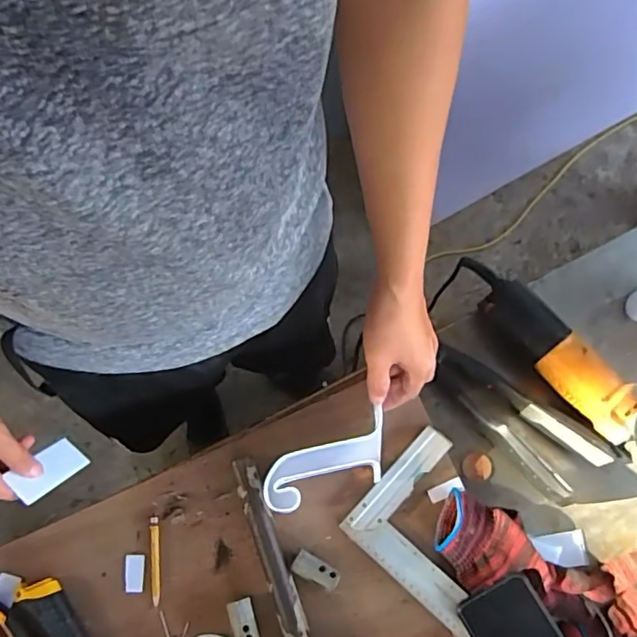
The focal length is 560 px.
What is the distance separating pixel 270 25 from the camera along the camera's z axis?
0.28 metres

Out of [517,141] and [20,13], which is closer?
[20,13]

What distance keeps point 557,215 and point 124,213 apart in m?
1.48

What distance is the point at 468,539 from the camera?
0.56 metres

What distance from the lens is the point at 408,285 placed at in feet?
1.71

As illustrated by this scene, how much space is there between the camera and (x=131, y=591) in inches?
21.96

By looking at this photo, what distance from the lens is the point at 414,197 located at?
48.4 centimetres

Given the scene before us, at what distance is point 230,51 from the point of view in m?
0.28

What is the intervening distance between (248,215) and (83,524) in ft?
1.41

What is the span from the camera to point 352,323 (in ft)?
4.77

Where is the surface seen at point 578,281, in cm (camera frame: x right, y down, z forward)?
(31.6, -3.8, 70.4)

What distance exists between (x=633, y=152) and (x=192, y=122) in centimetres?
160.7

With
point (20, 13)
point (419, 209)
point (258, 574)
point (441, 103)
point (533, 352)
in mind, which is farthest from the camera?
point (533, 352)

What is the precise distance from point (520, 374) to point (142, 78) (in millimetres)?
529

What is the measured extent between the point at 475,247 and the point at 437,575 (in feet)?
3.68

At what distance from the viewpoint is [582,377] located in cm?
61.1

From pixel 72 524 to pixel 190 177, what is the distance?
46.3 centimetres

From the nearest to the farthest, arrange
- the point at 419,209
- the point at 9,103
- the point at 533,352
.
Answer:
1. the point at 9,103
2. the point at 419,209
3. the point at 533,352

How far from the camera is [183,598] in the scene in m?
0.56

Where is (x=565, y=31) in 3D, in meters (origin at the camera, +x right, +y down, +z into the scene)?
(0.512, -0.577, 1.293)

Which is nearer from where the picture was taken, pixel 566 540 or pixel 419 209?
pixel 419 209

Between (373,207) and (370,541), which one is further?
(370,541)

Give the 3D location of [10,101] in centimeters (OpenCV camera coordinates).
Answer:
(-12.9, -8.8, 25.3)
